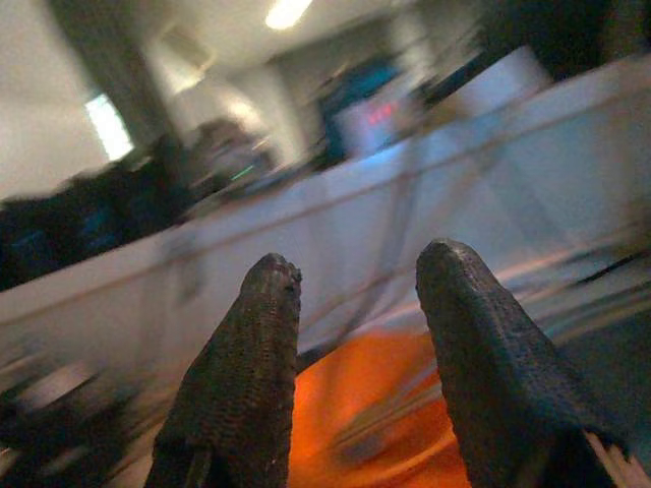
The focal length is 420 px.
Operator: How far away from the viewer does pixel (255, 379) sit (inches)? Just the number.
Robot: 2.5
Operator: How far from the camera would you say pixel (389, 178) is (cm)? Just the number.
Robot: 46.9
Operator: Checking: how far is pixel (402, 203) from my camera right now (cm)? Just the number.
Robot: 48.7
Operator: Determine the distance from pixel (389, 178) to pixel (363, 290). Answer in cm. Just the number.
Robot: 13.9
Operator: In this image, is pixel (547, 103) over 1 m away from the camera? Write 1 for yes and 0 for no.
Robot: 0
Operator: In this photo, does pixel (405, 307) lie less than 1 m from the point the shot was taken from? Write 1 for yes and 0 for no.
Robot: 1
